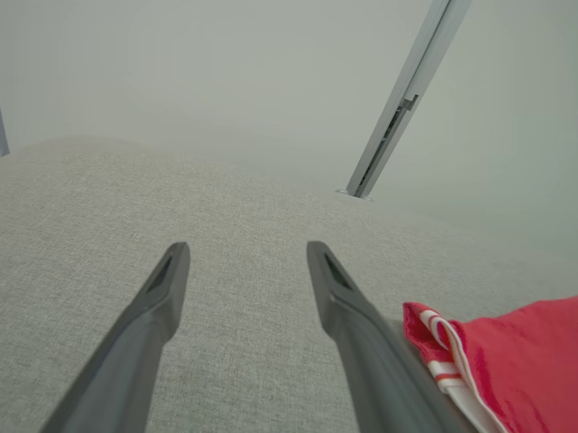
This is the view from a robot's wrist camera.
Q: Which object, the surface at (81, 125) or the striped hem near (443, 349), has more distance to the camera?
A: The surface at (81, 125).
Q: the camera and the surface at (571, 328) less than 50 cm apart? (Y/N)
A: Y.
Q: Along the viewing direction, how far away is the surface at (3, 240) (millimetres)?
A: 193 mm.
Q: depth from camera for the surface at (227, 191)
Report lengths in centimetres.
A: 35.0 cm.
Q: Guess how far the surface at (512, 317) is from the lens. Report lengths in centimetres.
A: 27.0 cm.
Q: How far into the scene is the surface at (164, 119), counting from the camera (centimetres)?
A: 72.8 cm.
